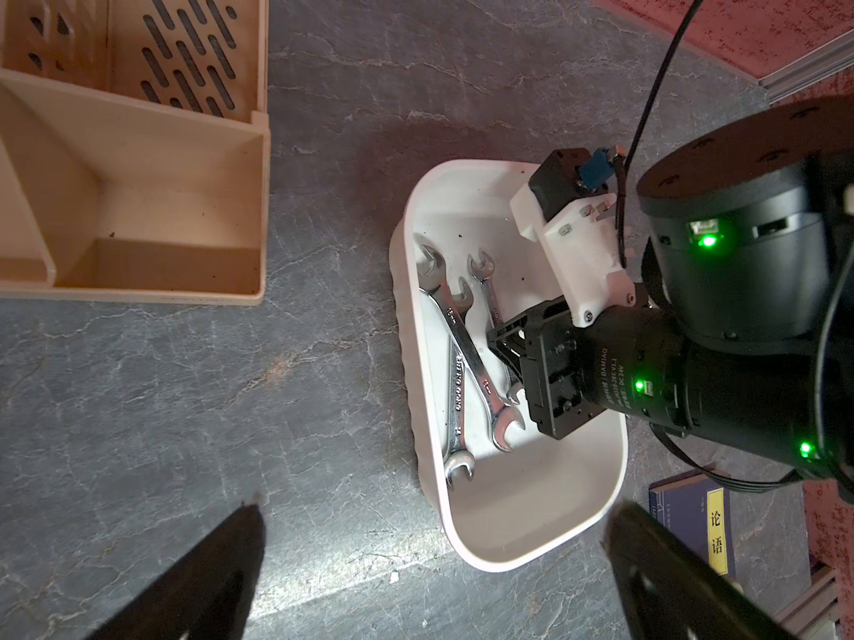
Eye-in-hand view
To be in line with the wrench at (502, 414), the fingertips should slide 56 mm to the right.
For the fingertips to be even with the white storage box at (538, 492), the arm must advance 138 mm.
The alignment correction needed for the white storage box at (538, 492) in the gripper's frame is 83 mm to the right and 161 mm down.
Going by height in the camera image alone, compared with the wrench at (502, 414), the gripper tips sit lower.
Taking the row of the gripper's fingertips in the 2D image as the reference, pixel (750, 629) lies below it.
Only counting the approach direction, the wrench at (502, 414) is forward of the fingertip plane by 173 mm.
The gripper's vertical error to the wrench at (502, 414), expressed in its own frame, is 117 mm down.
